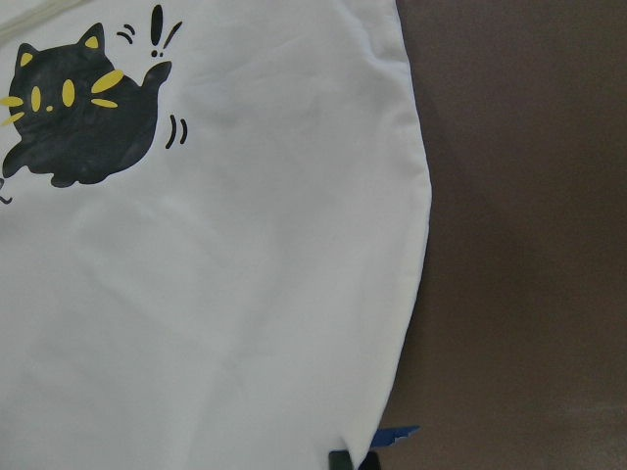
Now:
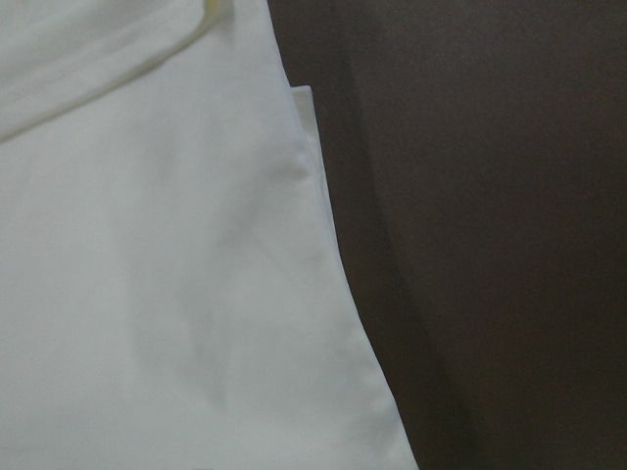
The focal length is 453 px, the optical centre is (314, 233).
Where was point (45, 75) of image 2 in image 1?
out of view
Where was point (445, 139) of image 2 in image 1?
out of view
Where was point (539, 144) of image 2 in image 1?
out of view
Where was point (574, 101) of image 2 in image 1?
out of view
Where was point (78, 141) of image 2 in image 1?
out of view
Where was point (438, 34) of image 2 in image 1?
out of view
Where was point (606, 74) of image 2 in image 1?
out of view
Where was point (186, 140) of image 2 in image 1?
out of view
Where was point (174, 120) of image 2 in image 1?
out of view
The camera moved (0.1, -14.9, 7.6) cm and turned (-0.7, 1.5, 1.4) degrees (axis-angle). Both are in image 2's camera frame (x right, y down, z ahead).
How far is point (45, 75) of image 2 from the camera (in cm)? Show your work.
Match in image 1: out of view, so can't triangulate
Estimated depth: about 23.3 cm
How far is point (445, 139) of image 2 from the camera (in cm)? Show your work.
Match in image 1: out of view, so can't triangulate
Estimated depth: about 19.1 cm
